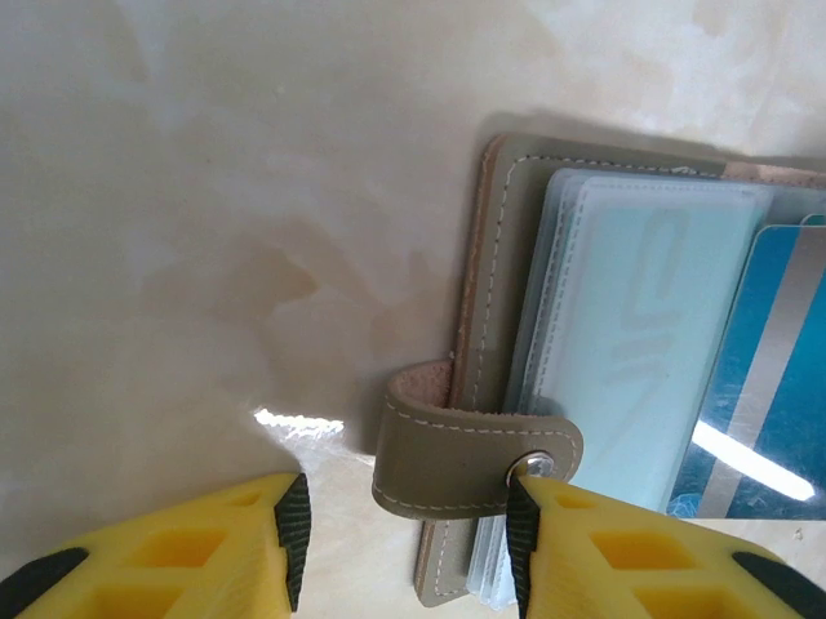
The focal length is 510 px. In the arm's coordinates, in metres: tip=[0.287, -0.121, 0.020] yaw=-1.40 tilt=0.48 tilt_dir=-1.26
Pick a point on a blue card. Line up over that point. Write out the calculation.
Blue card: at (755, 457)
Where the gripper would land: (408, 498)
Gap right in the image ≈ 0.099 m
Gap up in the image ≈ -0.019 m (measured parallel to the ground, though from here the point appears above the landing spot)
Image right, in the arm's axes = (cos(yaw), sin(yaw)) = (cos(-1.40), sin(-1.40)) = (0.170, -0.985)
Image up, in the arm's axes = (-sin(yaw), cos(yaw)) = (0.985, 0.170)
Move = gap right × image right + gap up × image up = 0.099 × (0.170, -0.985) + (-0.019) × (0.985, 0.170) = (-0.002, -0.101) m
Target = tip + move = (0.287, -0.121) + (-0.002, -0.101) = (0.285, -0.222) m
Distance to move = √((-0.002)² + (-0.101)²) = 0.101 m
Lined up to begin with (within 0.02 m)? 0.101 ≥ 0.02, so no
